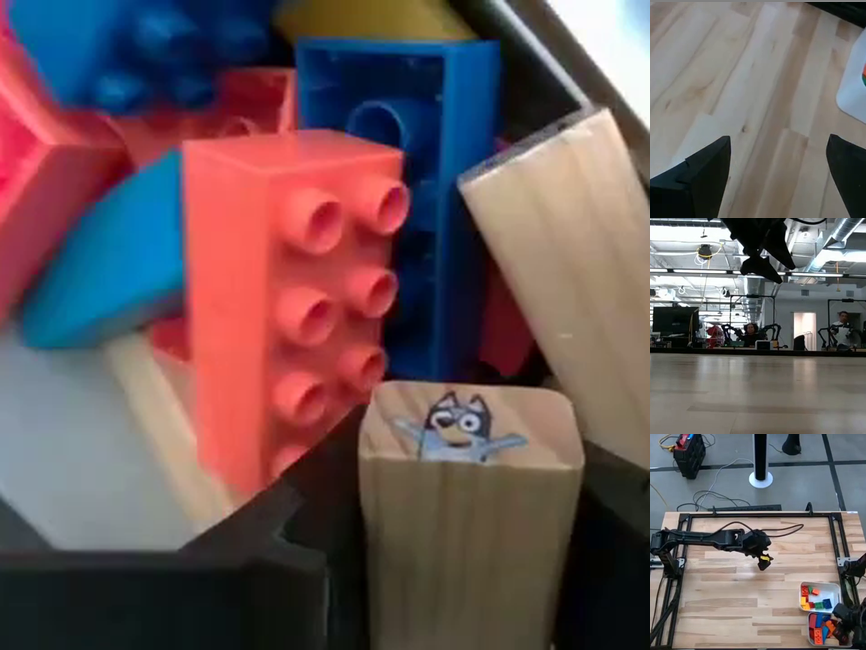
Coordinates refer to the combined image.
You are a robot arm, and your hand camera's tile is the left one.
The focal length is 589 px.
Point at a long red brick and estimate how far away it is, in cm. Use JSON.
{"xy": [293, 298], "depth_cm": 9.0}
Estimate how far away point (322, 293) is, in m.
0.091
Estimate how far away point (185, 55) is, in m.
0.094
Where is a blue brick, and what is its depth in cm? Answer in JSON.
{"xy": [412, 165], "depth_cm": 9.9}
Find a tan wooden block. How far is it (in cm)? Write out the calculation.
Location: (468, 517)
Opposite edges: (363, 515), (575, 515)
Span in the image = 575 - 363 = 212 px
Physical span ≈ 2.7 cm
Distance from the camera = focal length × physical span / span in the image = 589 × 2.7 / 212 = 7.5 cm
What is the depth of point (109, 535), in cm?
13.0
